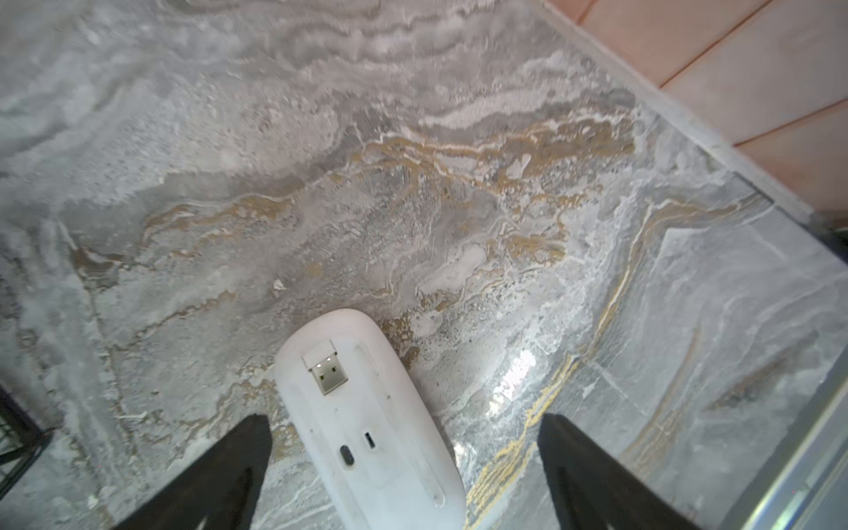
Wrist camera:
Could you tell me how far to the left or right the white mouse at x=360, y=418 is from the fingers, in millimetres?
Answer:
22 mm left.
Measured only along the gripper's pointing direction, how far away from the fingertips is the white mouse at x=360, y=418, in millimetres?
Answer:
27 mm.
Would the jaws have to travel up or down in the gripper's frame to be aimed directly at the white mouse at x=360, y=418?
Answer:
Down.
